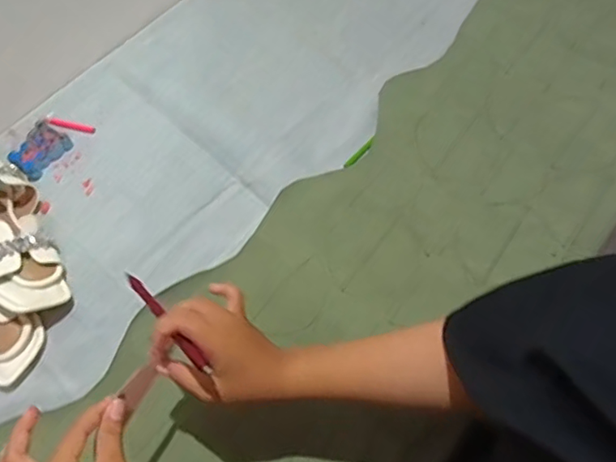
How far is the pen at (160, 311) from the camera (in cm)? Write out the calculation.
Edges: (127, 273), (209, 372)
True span parallel to the image plane: about 11.1 cm
Apparent span = sqrt((209 - 127)^2 + (372 - 273)^2) = 129 px
Focal length: about 550 px
Depth = focal length * true span / apparent span = 550 * 11.1 / 129 = 47.3 cm
